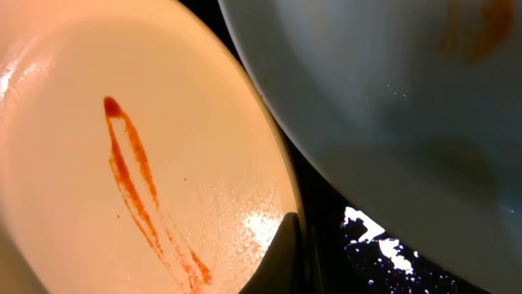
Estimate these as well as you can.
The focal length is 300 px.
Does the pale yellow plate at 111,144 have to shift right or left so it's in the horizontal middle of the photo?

right

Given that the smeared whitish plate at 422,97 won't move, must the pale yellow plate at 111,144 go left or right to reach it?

right

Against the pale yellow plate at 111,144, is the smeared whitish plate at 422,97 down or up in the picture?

up

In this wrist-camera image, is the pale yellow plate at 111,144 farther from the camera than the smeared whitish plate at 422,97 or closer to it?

farther

